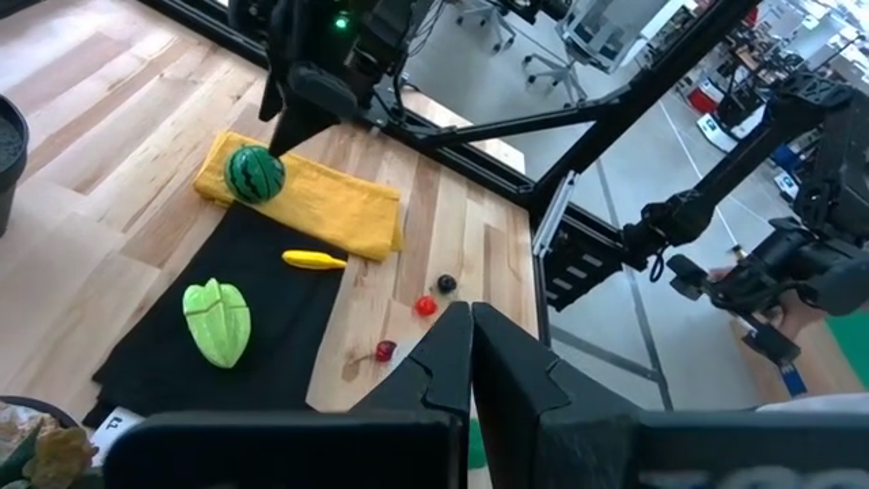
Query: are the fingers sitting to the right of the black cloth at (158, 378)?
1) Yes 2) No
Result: 1) Yes
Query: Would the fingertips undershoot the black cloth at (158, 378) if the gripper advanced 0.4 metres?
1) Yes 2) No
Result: 2) No
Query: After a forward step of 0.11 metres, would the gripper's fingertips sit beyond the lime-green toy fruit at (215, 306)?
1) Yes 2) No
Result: 2) No
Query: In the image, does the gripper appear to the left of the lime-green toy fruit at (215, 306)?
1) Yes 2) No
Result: 2) No
